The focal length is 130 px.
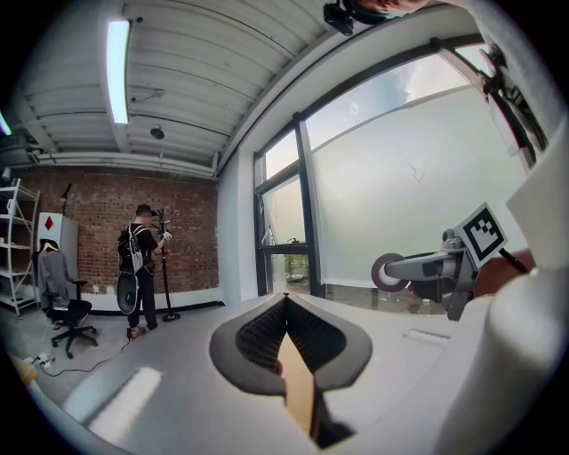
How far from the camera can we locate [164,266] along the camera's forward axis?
162.6 cm

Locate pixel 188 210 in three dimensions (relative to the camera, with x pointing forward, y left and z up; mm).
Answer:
(2221, 1788, 322)

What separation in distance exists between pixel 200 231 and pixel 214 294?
127.0 cm

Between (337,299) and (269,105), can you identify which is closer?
(337,299)

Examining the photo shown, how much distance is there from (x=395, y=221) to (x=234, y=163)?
2.180 meters

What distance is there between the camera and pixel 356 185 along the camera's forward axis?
93.1 cm

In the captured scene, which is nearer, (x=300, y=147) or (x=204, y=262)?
(x=300, y=147)

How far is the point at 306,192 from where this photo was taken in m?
1.169

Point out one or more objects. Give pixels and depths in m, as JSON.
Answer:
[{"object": "roll", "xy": [388, 272], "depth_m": 0.170}]

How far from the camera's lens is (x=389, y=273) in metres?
0.167

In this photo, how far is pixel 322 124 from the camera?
3.866ft

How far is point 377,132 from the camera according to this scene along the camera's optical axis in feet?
2.557

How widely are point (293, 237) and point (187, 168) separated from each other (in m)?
2.223

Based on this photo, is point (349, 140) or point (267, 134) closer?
point (349, 140)

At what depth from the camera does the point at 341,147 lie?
1017 millimetres

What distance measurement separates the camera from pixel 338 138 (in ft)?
3.407

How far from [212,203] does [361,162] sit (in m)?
2.642

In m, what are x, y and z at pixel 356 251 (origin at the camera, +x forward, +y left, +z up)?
(0.927, -0.544, -0.180)
